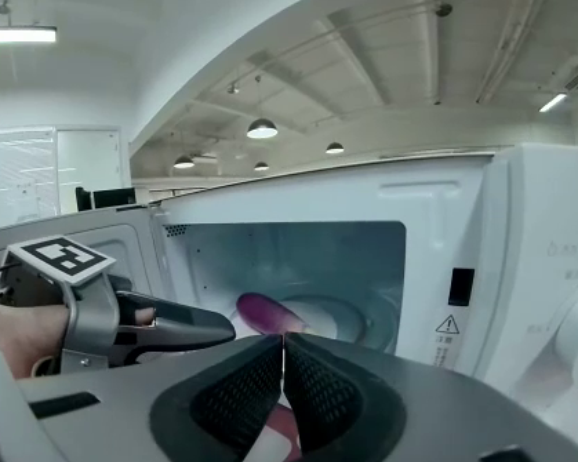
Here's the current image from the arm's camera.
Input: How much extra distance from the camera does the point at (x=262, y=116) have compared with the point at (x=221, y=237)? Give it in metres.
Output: 3.89 metres more distance.
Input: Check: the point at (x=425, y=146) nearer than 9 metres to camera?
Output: Yep.
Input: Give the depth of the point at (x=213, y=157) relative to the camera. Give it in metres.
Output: It's about 5.24 metres away.
